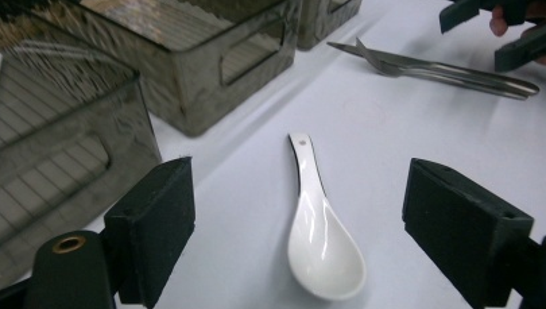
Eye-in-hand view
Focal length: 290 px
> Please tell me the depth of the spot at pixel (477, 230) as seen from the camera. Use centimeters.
Approximately 6.8 cm.
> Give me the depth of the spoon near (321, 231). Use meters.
Close to 0.188 m.
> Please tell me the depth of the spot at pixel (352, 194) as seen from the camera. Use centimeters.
It's roughly 21.1 cm from the lens.
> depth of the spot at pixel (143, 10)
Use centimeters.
Maybe 37.0 cm.
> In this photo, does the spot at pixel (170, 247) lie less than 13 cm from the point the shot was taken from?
Yes.
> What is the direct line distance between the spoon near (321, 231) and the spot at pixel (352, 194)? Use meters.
The distance is about 0.040 m.
